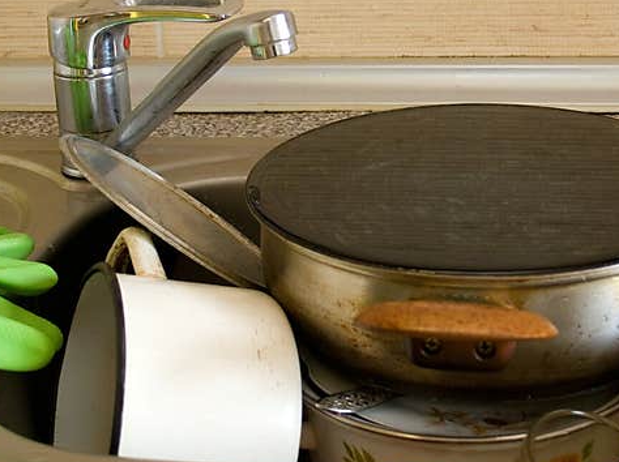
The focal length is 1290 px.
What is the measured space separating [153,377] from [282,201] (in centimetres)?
14

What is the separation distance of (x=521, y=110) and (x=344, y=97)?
0.24m

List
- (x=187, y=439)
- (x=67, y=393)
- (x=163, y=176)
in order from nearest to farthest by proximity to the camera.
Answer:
(x=187, y=439), (x=67, y=393), (x=163, y=176)

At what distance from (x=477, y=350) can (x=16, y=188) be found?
0.46 meters

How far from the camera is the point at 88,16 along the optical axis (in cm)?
93

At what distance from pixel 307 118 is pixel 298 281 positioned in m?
0.41

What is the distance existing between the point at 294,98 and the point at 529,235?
47cm

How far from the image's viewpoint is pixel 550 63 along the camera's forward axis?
1107 millimetres

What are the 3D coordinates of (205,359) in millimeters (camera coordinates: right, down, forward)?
(-57, 71, 711)

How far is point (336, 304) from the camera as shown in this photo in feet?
2.37

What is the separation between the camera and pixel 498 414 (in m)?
0.75

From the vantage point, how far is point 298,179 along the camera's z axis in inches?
32.0

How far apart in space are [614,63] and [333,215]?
1.45 feet

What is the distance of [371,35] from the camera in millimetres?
1126

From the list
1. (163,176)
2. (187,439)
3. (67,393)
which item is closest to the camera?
(187,439)

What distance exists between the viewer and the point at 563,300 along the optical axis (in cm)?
69

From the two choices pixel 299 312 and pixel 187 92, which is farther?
pixel 187 92

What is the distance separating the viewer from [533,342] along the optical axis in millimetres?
692

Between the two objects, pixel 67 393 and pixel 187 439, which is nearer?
pixel 187 439

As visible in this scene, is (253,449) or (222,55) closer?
(253,449)

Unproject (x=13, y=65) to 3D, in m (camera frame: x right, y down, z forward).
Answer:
(-0.27, -0.15, 1.17)

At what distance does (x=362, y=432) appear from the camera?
0.74 m

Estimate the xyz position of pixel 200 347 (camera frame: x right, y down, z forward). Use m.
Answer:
(-0.06, 0.06, 0.72)
